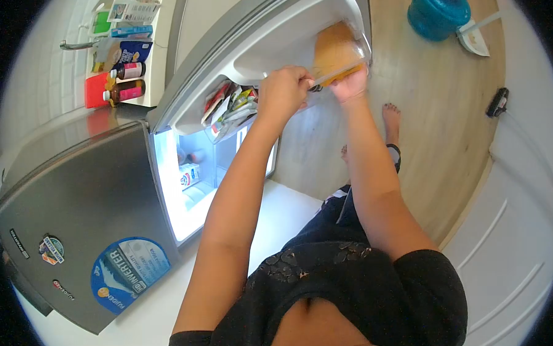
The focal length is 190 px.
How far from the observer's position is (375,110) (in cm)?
89.2

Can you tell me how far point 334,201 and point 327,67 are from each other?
554mm

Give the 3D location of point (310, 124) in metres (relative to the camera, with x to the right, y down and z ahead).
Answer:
(0.211, -0.301, 1.140)

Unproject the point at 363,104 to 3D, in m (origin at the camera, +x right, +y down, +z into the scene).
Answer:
(0.167, -0.134, 0.322)

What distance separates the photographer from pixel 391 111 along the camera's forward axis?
841mm

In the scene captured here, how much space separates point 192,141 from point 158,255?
2.549 feet

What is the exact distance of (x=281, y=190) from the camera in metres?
1.325

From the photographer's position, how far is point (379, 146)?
29.9 centimetres

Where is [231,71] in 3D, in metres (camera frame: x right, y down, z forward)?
(-0.075, -0.169, 0.277)

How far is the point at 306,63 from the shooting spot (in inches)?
13.52

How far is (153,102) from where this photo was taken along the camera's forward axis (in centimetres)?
37.1

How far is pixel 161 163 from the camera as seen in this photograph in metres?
0.639

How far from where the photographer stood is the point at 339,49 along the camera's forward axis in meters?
0.299

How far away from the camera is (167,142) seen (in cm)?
62.8
